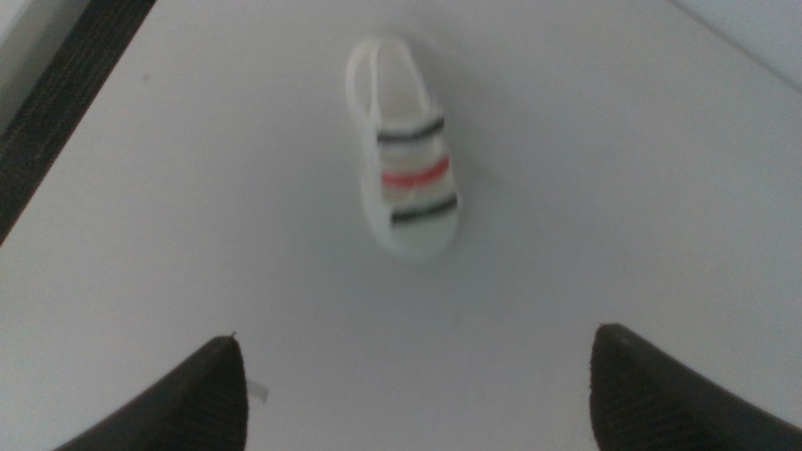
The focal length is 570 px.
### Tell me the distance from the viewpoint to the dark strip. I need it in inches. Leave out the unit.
12.8

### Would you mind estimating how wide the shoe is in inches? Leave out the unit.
2.0

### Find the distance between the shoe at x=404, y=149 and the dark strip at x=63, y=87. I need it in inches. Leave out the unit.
7.8

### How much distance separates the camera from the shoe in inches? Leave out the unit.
13.3

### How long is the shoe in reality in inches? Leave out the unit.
5.4

